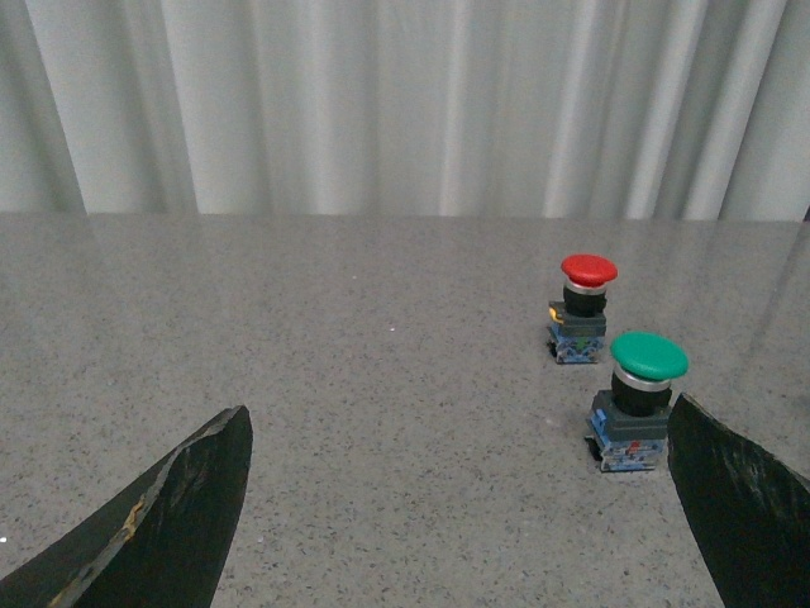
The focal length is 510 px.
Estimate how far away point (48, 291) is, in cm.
48.5
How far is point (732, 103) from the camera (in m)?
0.599
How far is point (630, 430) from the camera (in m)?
0.275
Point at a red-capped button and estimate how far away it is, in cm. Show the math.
Pixel: (589, 271)
Edges: (562, 270), (616, 270)
Apparent size = 616 - 562 = 54 px
True size ≈ 3.8 cm
Distance = focal length × true size / apparent size = 510 × 3.8 / 54 = 35.9 cm
